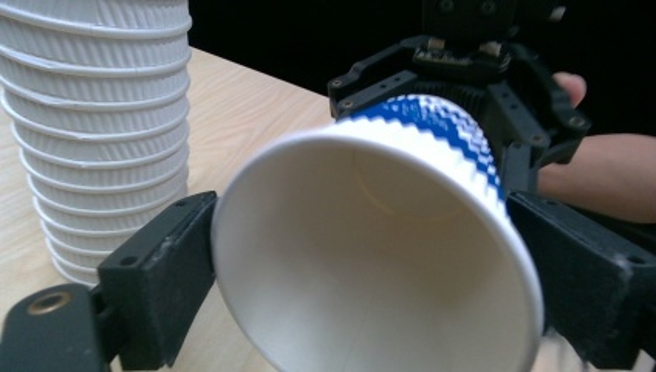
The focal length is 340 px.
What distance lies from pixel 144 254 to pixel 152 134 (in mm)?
114

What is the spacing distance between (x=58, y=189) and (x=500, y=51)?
0.747 ft

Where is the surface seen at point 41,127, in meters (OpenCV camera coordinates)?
(-0.119, -0.024, 0.138)

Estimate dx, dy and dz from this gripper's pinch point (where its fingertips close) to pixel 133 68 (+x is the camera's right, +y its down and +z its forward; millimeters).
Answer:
(-90, -54, 24)

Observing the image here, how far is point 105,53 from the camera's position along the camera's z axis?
0.13 metres

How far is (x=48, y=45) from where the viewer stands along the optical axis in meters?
0.12

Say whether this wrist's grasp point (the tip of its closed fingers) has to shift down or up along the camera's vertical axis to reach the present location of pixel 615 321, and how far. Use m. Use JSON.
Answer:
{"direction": "down", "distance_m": 0.017}

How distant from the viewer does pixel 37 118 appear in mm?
138

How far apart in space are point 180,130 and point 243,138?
0.21 meters

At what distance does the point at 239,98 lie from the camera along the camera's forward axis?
0.47m

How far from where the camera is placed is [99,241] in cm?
17.8

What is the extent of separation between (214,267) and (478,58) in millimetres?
161

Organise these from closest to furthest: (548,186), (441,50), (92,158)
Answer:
(92,158) < (441,50) < (548,186)

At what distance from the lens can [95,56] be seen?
0.13 meters

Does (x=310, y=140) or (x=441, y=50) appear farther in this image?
(x=441, y=50)

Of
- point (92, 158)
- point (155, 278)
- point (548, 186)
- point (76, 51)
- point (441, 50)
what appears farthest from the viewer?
point (548, 186)

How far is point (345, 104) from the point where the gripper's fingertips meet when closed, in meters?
0.07

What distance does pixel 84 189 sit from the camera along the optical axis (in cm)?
15.6

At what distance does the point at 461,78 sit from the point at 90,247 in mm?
215

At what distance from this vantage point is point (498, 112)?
0.15 meters

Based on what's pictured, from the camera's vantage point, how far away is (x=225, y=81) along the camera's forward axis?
1.681ft

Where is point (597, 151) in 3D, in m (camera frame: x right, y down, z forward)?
(0.275, -0.035, 0.337)

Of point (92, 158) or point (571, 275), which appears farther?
point (92, 158)

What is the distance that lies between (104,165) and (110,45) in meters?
0.05

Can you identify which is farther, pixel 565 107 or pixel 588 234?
pixel 565 107

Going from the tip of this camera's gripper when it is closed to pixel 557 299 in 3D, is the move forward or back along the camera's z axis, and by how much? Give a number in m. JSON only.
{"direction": "back", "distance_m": 0.044}

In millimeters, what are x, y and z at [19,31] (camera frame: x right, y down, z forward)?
(-111, -55, 121)
